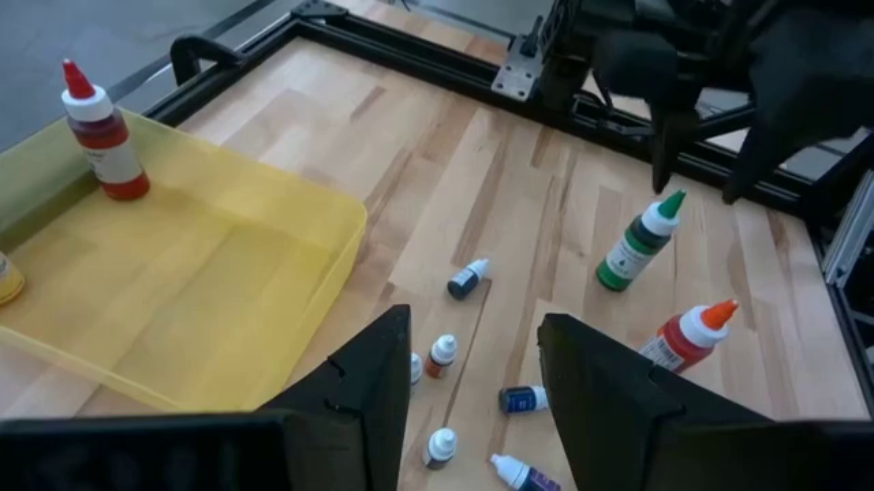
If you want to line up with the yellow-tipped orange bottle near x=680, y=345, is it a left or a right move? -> Right for the yellow-tipped orange bottle near x=680, y=345.
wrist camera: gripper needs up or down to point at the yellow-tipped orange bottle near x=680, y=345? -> Move down in the image.
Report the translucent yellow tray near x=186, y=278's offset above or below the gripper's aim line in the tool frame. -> It's 8.7 cm down.
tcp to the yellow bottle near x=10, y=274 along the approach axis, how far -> I'd say 18.4 cm.
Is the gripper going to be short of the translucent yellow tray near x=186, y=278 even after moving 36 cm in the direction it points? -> no
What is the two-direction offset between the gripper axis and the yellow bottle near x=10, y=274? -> Shift 31.2 cm to the left and 6.6 cm down.
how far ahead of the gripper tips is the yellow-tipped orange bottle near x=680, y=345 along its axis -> About 17.4 cm along the axis.
